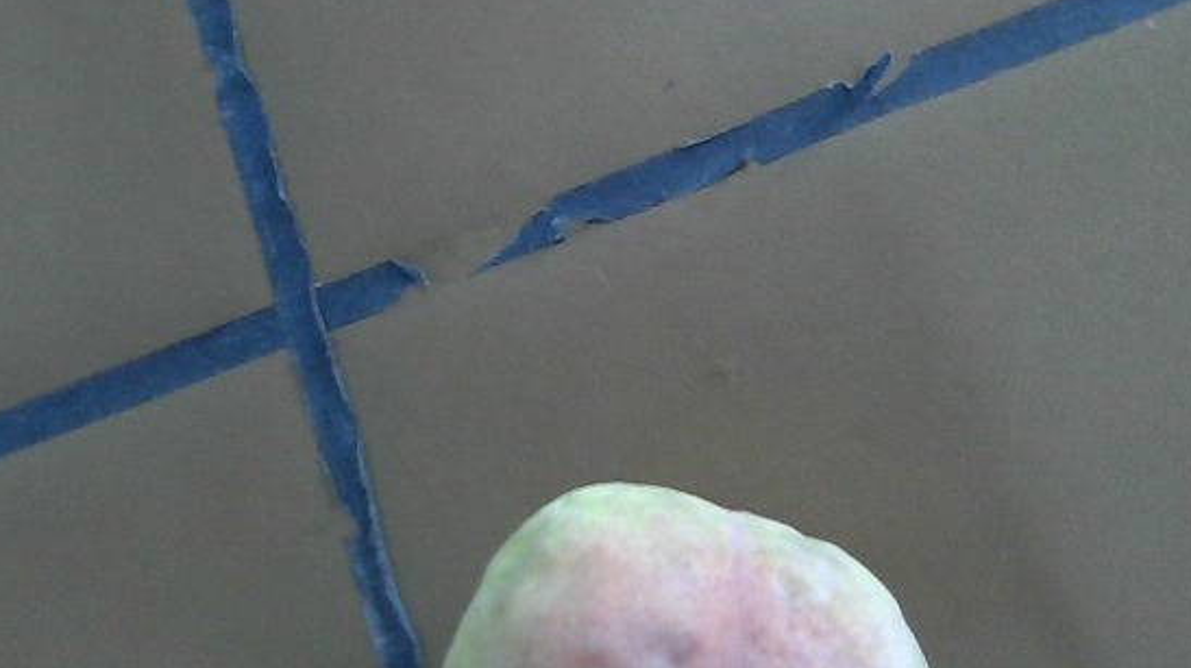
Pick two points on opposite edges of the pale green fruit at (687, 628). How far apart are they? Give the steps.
True span ≈ 6.9 cm
Endpoints: (460, 628), (906, 628)
Span in pixels = 906 - 460 = 446 px
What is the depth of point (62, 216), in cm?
23.2
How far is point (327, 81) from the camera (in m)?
0.227
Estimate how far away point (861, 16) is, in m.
0.211
